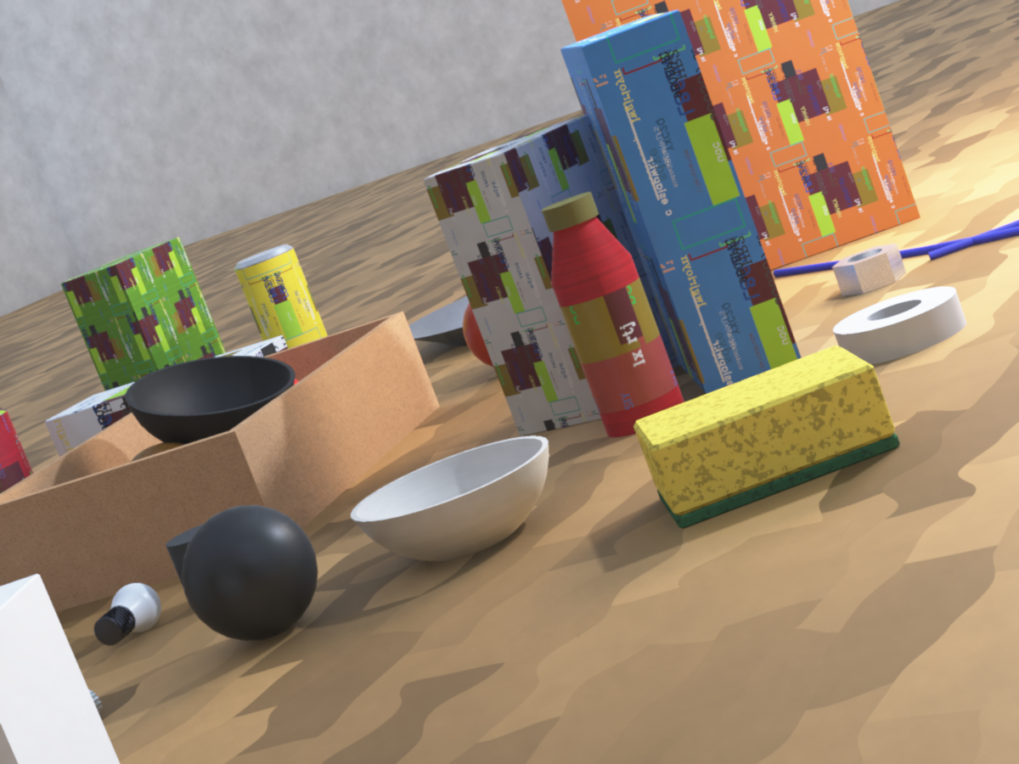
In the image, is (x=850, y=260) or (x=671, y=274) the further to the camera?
(x=850, y=260)

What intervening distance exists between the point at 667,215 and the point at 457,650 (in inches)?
14.98

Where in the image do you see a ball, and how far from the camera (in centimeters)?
(250, 572), 96.0 centimeters

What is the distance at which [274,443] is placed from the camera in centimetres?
122.2

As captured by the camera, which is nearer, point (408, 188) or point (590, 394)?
point (590, 394)

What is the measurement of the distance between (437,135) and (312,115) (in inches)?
14.57

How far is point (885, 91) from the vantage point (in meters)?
2.531

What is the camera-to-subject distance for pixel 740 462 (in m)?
0.907

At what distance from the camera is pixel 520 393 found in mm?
1238

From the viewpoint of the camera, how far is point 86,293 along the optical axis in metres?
1.768

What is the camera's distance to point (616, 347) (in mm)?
1129

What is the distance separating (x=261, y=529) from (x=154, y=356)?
2.675 ft

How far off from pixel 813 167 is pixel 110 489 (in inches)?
23.24

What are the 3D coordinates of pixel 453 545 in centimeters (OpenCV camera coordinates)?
(-2.8, 8.1, 99.2)

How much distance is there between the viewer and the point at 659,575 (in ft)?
2.804

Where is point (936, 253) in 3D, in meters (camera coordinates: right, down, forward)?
(0.280, -0.084, 1.315)

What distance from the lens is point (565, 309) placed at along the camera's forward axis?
113.8 cm

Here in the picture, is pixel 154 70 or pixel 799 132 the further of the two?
pixel 154 70
